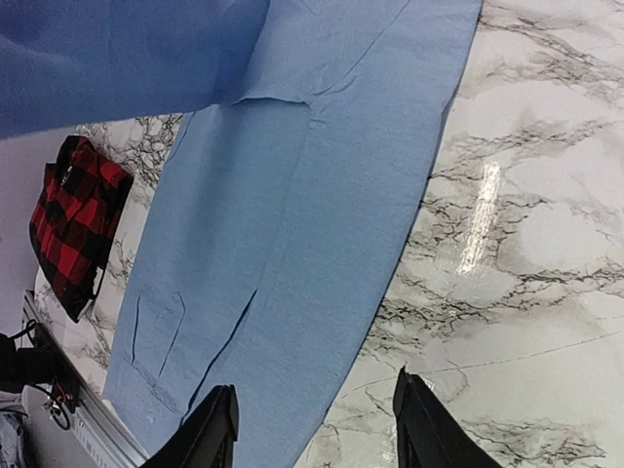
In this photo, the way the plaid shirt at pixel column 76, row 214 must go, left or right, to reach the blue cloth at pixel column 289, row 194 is right.
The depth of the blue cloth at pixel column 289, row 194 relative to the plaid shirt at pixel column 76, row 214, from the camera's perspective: closer.
